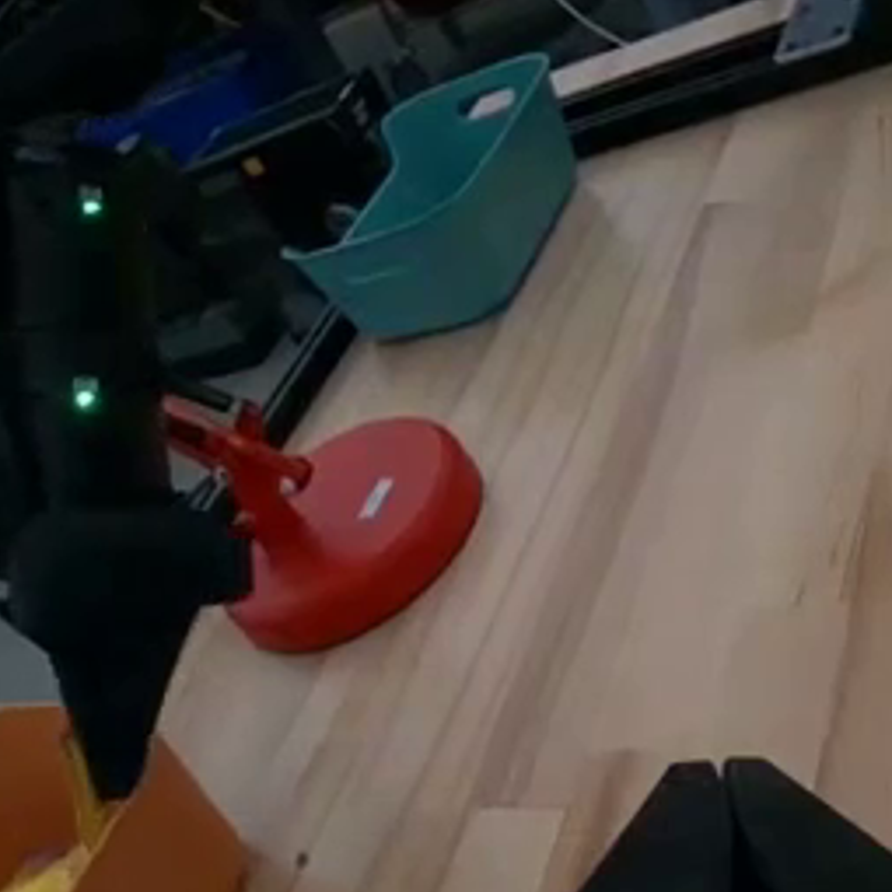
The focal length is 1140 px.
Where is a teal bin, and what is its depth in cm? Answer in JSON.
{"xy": [425, 271], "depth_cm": 68.4}
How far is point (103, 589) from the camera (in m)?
0.304
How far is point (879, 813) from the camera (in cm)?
35.9
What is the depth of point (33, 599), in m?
0.301
